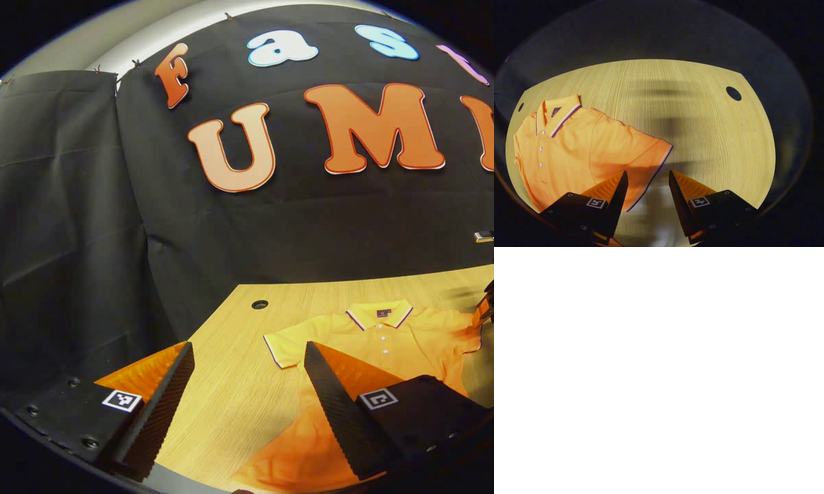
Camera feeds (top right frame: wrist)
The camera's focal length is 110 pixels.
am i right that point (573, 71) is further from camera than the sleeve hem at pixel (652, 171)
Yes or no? Yes
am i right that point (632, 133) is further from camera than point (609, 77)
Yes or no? No
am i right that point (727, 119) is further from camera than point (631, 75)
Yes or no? No
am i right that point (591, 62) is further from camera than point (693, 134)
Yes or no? Yes
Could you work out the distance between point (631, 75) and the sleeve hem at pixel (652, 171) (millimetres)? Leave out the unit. 245
